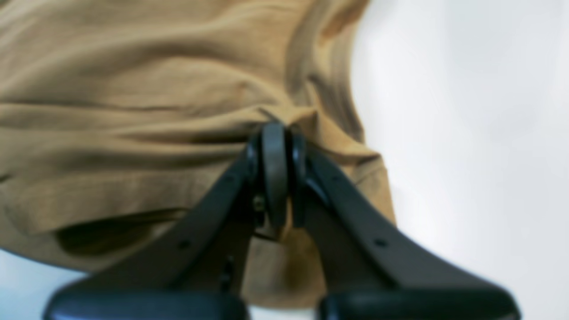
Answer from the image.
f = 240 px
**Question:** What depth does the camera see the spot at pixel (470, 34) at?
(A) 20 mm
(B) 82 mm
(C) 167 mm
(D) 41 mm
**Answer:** C

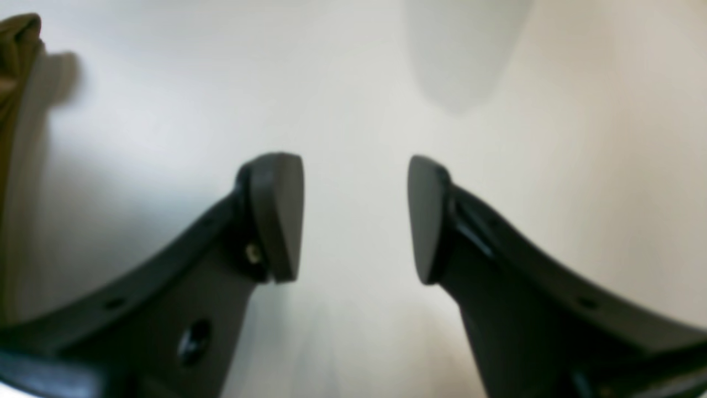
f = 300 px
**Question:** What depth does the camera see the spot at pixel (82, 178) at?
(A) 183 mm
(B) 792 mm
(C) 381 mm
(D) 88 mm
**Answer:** A

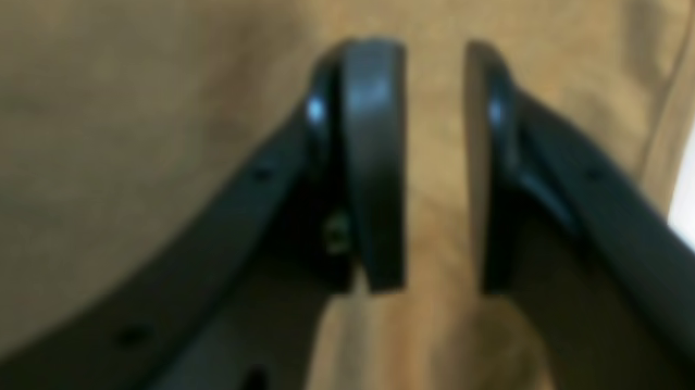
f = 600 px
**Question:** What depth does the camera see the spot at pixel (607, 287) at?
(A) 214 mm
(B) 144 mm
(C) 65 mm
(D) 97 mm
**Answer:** C

